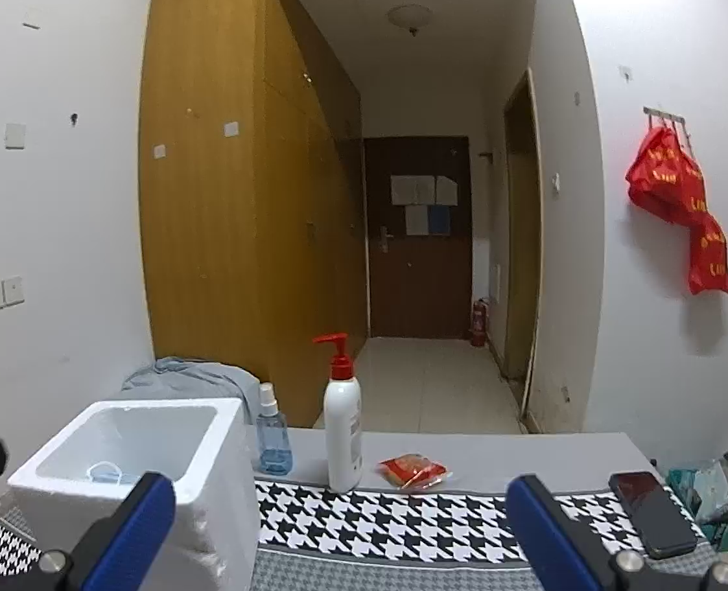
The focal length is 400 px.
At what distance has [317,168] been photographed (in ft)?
7.559

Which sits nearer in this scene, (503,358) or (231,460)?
(231,460)

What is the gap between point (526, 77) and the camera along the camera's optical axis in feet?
6.244

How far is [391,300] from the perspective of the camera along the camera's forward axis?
4038 millimetres

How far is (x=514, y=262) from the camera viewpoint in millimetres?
2711

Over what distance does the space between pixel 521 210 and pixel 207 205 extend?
6.795 feet

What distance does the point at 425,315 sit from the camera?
3.994 m

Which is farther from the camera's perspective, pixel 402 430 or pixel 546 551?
pixel 402 430

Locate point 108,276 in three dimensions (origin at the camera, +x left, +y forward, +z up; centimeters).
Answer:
(102.9, 138.1, 11.7)

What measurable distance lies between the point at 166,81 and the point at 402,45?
1.935 meters

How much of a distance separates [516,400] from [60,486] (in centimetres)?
262.7

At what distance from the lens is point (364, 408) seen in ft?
7.974

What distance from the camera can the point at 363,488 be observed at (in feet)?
1.531

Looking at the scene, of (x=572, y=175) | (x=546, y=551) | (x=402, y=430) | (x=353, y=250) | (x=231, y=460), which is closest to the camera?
(x=546, y=551)

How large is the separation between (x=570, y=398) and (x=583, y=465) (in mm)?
1129

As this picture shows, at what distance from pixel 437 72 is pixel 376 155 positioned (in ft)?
3.503

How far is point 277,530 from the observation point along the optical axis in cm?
38.4

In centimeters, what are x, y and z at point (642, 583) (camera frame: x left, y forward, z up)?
(-5.8, 4.9, -5.3)

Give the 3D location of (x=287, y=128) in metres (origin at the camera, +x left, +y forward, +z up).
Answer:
(0.354, 1.795, 0.824)

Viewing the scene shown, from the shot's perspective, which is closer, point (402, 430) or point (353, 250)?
point (402, 430)

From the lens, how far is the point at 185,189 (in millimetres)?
1518

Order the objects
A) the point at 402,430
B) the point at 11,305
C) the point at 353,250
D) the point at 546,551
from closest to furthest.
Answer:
the point at 546,551
the point at 11,305
the point at 402,430
the point at 353,250

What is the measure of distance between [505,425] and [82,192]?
7.885ft
